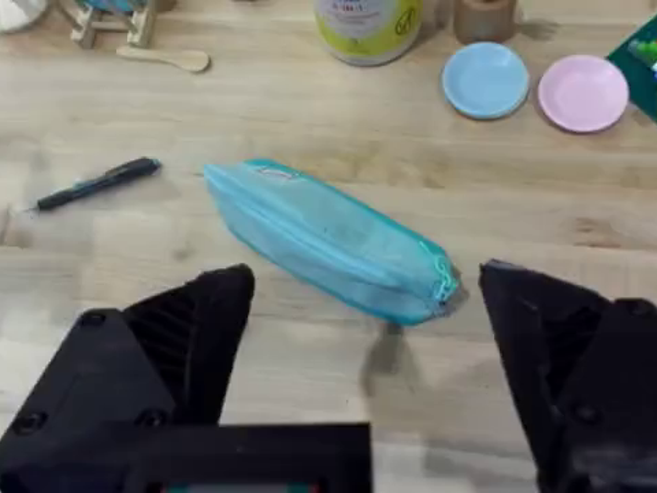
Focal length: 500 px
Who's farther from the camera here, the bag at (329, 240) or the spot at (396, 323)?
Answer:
The spot at (396, 323) is the more distant one.
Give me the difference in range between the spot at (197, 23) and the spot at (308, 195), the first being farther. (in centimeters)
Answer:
About 16.2 centimeters further away.
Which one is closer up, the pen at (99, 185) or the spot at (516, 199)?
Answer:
Looks like the spot at (516, 199).
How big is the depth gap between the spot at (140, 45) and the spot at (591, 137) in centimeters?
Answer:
11.7 centimeters more distance.
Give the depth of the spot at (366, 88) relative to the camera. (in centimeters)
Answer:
Close to 50.4 centimeters.
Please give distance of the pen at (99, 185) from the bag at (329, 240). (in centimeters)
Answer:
About 28.6 centimeters.
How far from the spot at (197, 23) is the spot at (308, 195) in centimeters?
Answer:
They're about 29.3 centimeters apart.
